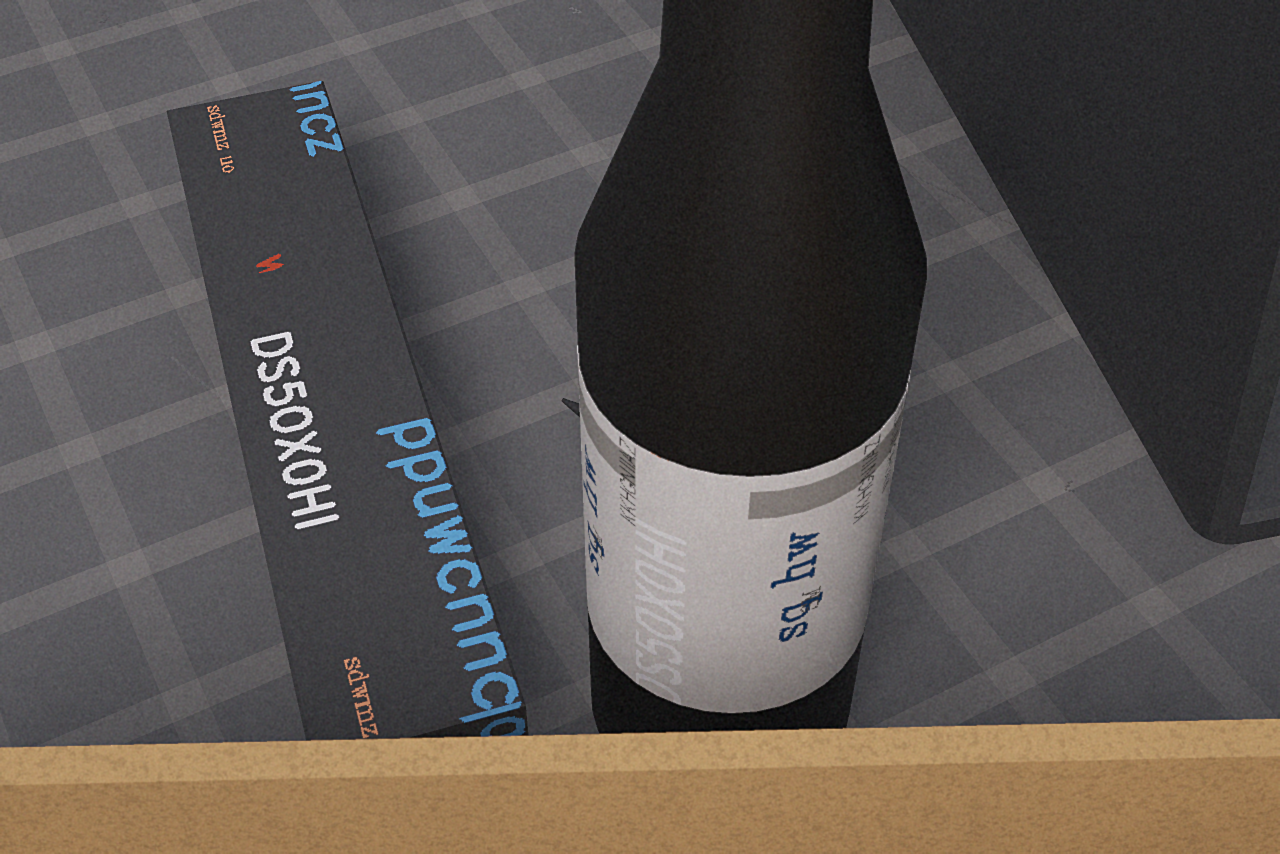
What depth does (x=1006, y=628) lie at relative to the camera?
0.41 metres

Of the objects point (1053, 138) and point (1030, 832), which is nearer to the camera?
point (1030, 832)

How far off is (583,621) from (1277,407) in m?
0.19

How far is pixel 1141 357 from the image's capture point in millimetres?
426

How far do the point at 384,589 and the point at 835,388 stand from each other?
13.3 centimetres

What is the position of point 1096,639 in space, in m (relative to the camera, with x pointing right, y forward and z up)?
(0.108, 0.403, -0.050)

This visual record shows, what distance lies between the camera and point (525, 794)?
0.25 metres

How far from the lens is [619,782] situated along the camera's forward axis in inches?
9.72

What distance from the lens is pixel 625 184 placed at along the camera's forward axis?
26.8 cm

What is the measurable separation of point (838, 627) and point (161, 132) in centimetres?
29.8

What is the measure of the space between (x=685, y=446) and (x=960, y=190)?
252 mm

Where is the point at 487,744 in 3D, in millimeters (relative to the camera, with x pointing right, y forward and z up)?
(-22, 247, -46)

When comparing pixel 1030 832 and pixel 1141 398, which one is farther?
pixel 1141 398

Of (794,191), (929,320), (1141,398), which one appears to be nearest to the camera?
(794,191)

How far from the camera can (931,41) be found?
534 millimetres

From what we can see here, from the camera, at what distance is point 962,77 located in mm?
512

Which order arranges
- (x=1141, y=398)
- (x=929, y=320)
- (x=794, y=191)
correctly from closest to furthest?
(x=794, y=191)
(x=1141, y=398)
(x=929, y=320)

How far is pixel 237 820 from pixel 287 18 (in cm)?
37.3

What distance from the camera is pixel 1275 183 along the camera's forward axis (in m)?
0.33

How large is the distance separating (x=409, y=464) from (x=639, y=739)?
0.15m

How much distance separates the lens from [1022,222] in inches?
19.37

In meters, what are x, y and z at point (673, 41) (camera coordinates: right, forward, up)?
(0.005, 0.248, 0.056)

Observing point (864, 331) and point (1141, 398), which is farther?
point (1141, 398)
